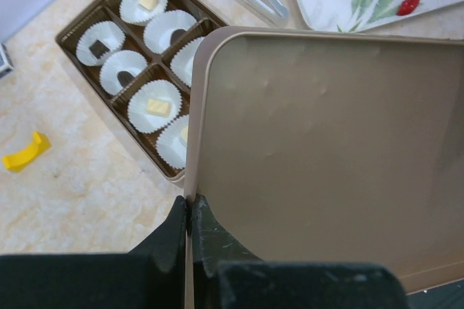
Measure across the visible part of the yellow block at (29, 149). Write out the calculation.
Actual span ≈ 8.1 cm
Opposite edges: (6, 168), (46, 136)
Span in the image = √((46 − 6)² + (168 − 136)²) = 51 px
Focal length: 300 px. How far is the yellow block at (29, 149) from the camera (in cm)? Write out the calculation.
Distance = focal length × actual span ÷ span in the image = 300 × 8.1 ÷ 51 = 47.6 cm
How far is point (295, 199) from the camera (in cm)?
17.1
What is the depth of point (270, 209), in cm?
16.8
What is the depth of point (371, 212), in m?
0.196
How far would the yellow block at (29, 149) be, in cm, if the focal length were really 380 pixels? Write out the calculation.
Distance = focal length × actual span ÷ span in the image = 380 × 8.1 ÷ 51 = 60.4 cm
